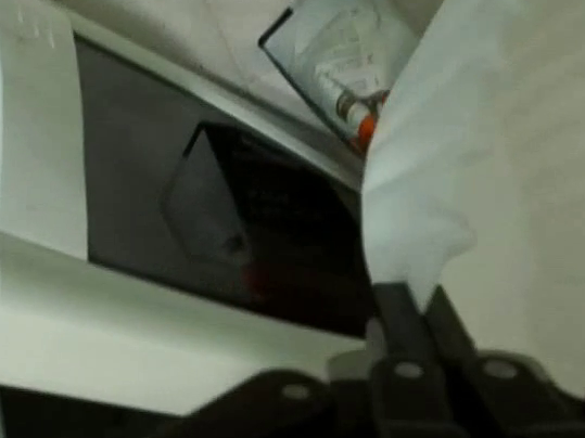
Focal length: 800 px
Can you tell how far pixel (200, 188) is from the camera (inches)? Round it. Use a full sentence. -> Seen from the camera, pixel (200, 188) lies at a depth of 19 in.
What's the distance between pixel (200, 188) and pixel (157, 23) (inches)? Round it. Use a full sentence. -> The 3D distance between pixel (200, 188) and pixel (157, 23) comes to 4 in.
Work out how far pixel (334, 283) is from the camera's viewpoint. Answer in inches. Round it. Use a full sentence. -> Pixel (334, 283) has a depth from the camera of 18 in.
